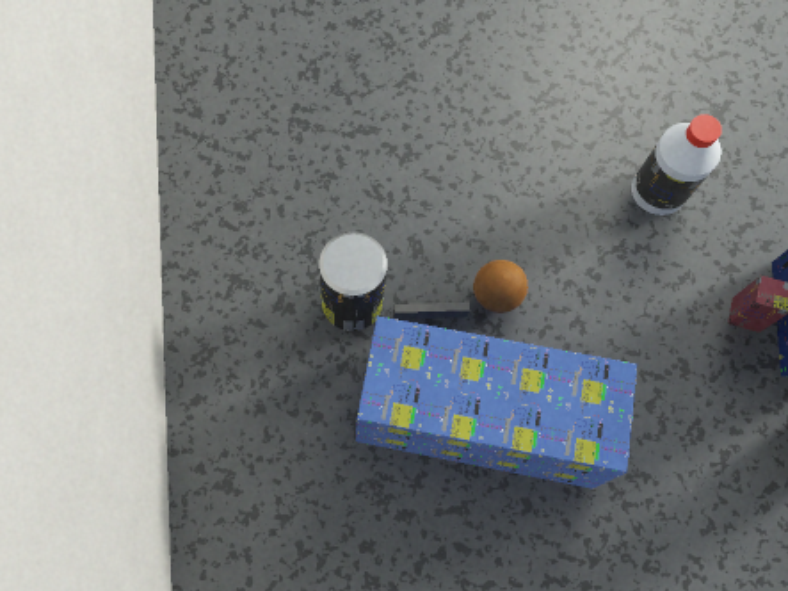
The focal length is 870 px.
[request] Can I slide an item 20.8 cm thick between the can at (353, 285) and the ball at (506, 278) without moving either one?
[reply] No
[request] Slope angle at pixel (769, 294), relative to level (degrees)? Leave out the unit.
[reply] 1
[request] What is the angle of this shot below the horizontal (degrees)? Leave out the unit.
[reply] 70
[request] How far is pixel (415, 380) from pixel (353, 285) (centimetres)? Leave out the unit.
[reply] 10.8
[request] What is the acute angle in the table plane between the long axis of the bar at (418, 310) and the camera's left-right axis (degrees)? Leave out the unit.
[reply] 3
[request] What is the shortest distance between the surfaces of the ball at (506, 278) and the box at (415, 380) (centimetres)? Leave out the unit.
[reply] 5.8
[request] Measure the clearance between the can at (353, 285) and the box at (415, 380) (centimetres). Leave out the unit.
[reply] 2.4
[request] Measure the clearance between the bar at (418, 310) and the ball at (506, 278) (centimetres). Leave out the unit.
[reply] 0.9
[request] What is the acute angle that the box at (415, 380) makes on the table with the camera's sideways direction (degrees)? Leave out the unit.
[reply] 10
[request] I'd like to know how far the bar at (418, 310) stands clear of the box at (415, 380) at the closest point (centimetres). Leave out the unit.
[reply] 3.7
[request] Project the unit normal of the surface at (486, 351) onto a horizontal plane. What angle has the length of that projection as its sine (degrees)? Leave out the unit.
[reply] 0
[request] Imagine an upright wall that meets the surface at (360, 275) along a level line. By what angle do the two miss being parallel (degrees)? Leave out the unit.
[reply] 90
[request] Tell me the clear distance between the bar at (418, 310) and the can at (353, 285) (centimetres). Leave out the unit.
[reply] 1.3
